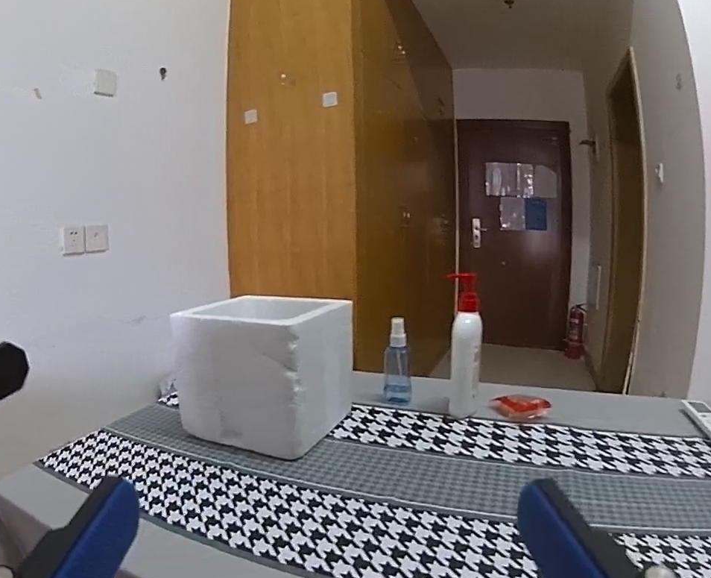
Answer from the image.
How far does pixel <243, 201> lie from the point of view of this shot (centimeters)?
188 centimeters
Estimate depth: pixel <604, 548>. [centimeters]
7 centimeters
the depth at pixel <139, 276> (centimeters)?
146 centimeters
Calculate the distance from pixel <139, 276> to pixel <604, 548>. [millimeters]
1605 millimeters
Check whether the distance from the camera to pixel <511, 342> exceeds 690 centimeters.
No
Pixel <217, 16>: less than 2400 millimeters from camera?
Yes
